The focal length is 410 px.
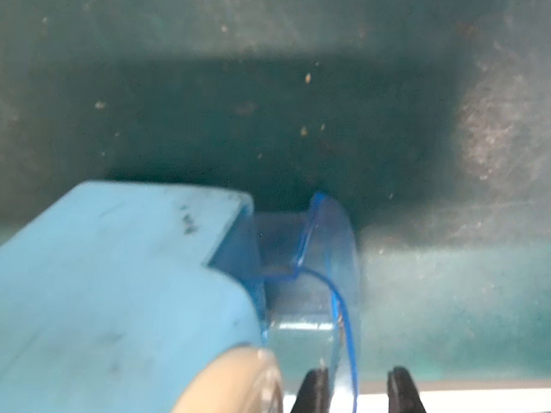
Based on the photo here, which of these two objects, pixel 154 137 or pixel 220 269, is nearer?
pixel 220 269

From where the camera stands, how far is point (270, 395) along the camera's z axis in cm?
9.0

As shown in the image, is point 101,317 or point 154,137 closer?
point 101,317

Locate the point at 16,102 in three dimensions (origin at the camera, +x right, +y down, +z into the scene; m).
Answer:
(-0.069, -0.027, 0.123)

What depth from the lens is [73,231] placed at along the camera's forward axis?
0.104 m

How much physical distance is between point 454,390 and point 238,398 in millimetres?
105

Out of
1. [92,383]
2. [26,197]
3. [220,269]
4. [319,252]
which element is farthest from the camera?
[26,197]

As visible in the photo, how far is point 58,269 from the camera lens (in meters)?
0.095

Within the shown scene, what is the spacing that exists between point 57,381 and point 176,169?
60 millimetres

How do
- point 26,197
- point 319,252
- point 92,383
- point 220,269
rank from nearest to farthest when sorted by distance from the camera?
point 92,383, point 220,269, point 319,252, point 26,197

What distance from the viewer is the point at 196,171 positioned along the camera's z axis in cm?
12.1

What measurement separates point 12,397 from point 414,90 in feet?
0.314

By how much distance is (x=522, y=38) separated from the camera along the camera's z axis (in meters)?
0.084

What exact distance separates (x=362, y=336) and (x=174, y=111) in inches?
3.62

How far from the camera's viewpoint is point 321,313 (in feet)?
0.420

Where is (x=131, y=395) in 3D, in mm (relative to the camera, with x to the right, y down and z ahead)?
(-22, 27, 72)

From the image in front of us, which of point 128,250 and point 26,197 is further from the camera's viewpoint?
point 26,197

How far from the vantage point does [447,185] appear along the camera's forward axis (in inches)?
4.22

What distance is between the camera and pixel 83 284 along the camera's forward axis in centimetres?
9.1

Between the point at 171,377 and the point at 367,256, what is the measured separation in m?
0.069

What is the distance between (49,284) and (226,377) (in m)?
0.041

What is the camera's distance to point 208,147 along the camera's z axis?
11.7 centimetres

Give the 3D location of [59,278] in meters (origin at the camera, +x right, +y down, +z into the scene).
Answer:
(-0.043, 0.013, 0.093)
